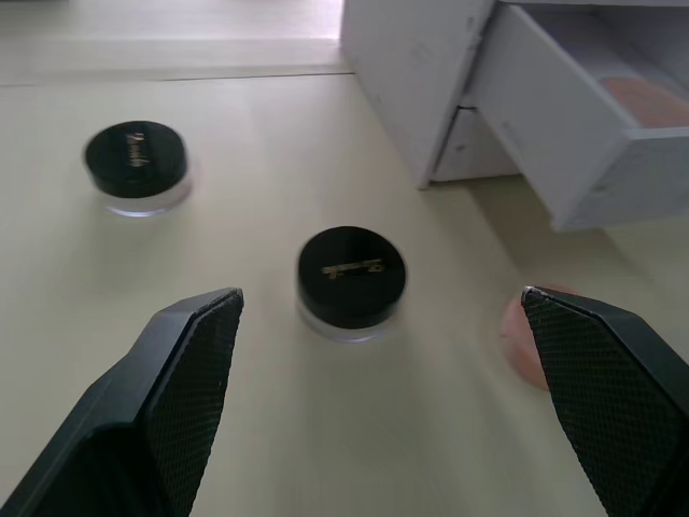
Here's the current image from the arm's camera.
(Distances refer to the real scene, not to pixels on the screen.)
the spot at x=631, y=369 to the spot at x=408, y=360 straight line: 13.5 cm
est. distance the spot at x=489, y=122 to the spot at x=646, y=96: 7.3 cm
distance from camera to the spot at x=631, y=369: 6.5 cm
